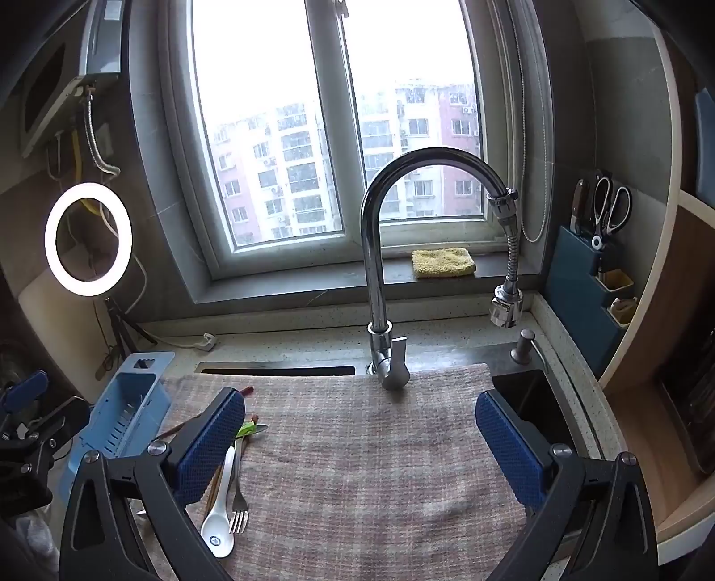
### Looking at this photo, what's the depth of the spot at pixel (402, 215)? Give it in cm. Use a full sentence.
The estimated depth of the spot at pixel (402, 215) from the camera is 61.0 centimetres.

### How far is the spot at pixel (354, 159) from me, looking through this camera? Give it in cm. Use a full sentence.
The spot at pixel (354, 159) lies at roughly 49.5 centimetres from the camera.

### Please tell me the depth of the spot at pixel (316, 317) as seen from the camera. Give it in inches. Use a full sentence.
The camera sees the spot at pixel (316, 317) at a depth of 22.1 inches.

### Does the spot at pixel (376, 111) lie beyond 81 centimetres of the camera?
No

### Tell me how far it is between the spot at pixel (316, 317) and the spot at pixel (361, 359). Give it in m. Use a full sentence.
Taking depth into account, the spot at pixel (316, 317) and the spot at pixel (361, 359) are 0.138 metres apart.

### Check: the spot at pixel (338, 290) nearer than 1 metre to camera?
Yes

